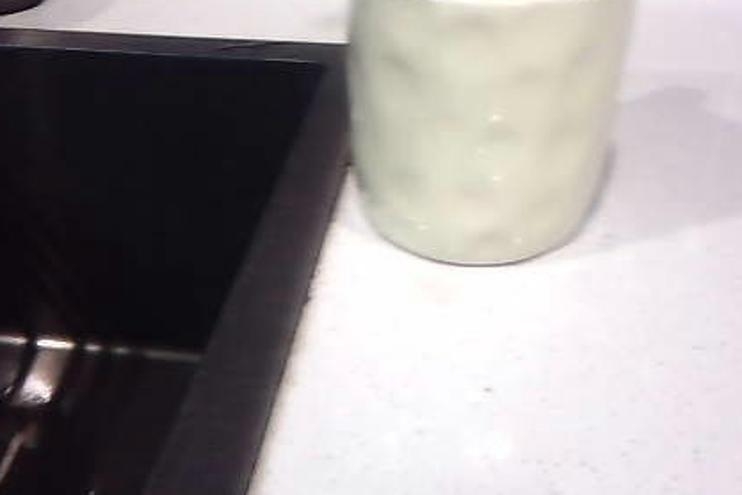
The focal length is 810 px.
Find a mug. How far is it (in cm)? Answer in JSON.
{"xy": [495, 88], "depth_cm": 23.1}
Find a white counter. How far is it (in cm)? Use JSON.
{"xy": [607, 412], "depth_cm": 21.8}
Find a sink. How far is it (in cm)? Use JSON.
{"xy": [111, 198], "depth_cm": 45.4}
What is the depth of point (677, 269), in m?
0.266
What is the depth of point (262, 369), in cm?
23.4
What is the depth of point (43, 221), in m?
0.468
